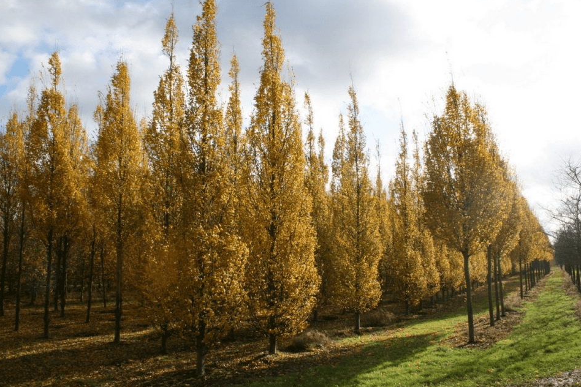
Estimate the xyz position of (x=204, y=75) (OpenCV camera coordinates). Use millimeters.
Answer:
(-2685, -3679, 10407)

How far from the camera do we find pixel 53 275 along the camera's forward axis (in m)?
30.6

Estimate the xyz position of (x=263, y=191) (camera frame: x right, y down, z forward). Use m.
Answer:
(-0.95, -0.08, 11.59)

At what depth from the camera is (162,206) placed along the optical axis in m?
13.3

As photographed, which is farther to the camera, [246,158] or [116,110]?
[116,110]

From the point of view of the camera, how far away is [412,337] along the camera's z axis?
14.8 meters

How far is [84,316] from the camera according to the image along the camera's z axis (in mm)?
21702

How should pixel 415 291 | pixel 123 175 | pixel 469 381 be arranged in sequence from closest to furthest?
pixel 469 381 < pixel 123 175 < pixel 415 291

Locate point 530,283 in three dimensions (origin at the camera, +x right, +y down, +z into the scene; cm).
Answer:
(2539, 956, 3536)

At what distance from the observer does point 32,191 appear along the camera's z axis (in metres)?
15.3

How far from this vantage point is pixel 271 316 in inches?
428

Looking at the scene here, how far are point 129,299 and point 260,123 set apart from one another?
1007 inches

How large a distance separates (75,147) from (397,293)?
102ft

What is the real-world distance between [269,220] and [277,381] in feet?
15.7

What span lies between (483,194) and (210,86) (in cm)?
1059

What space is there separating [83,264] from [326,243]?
22.5 metres

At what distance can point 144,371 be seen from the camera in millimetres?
10456

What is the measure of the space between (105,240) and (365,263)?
53.0ft

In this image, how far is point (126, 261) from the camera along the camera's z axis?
19.6m

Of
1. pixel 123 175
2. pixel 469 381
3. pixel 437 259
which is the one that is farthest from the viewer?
pixel 437 259

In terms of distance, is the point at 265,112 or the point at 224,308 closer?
the point at 224,308

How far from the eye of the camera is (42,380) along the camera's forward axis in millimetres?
9518
